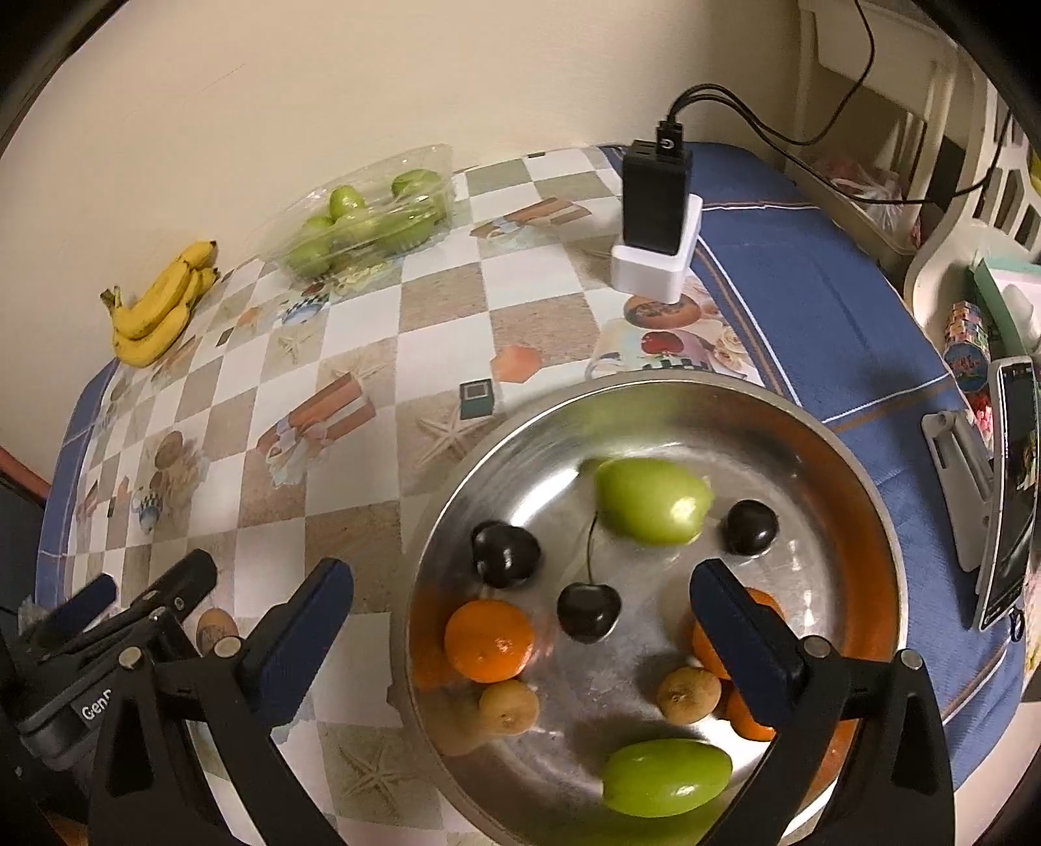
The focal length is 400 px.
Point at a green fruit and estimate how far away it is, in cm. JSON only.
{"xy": [654, 502], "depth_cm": 15.4}
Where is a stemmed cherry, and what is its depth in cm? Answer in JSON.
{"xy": [589, 612], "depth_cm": 15.1}
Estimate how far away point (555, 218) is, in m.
0.301
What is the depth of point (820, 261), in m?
0.239
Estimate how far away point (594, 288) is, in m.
0.257
